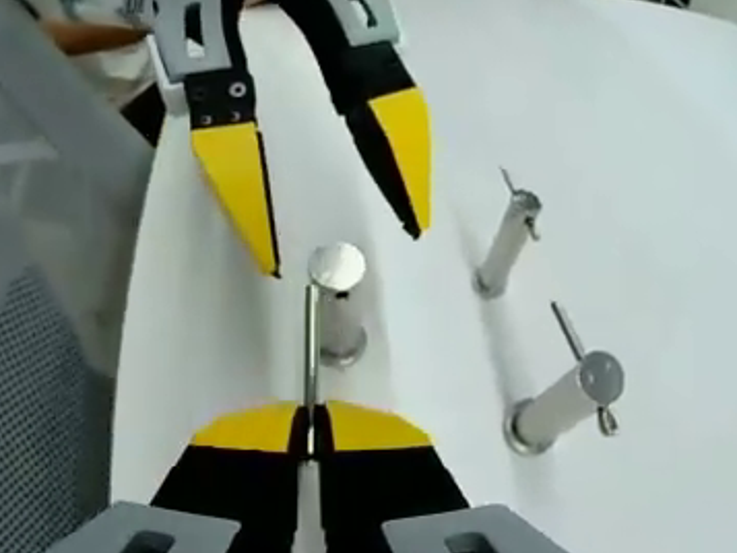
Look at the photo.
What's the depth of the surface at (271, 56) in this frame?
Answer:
0.346 meters
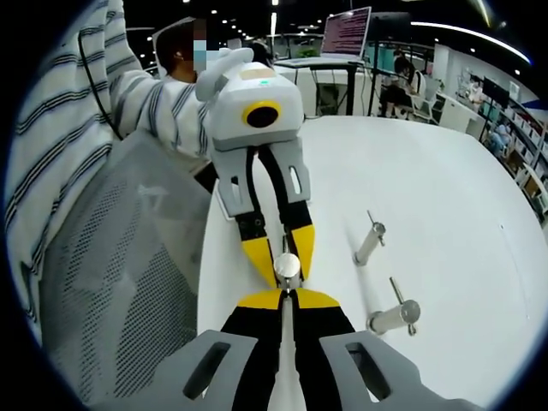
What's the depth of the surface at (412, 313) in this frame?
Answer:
0.089 meters
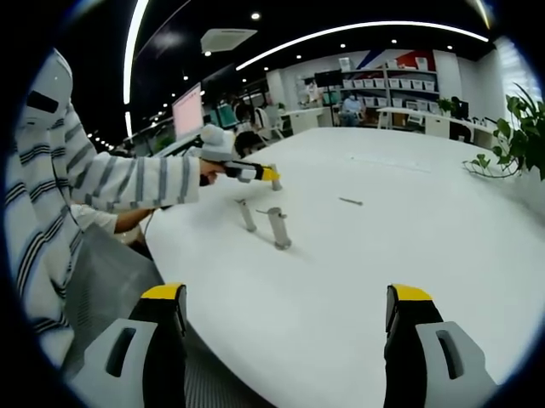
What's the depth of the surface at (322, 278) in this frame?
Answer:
0.212 meters
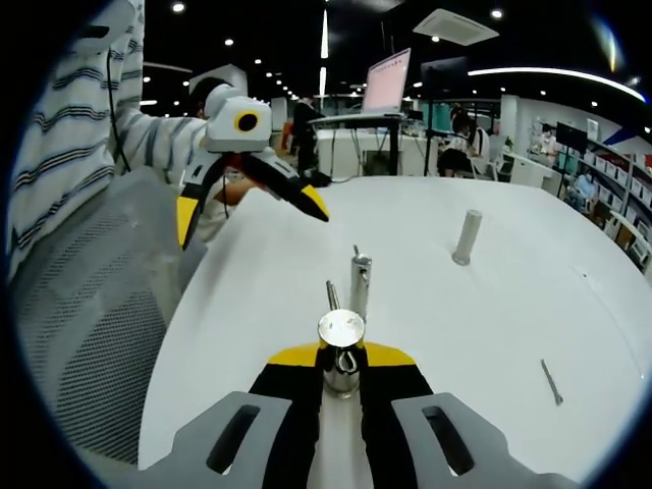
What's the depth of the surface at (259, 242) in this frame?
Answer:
0.285 meters
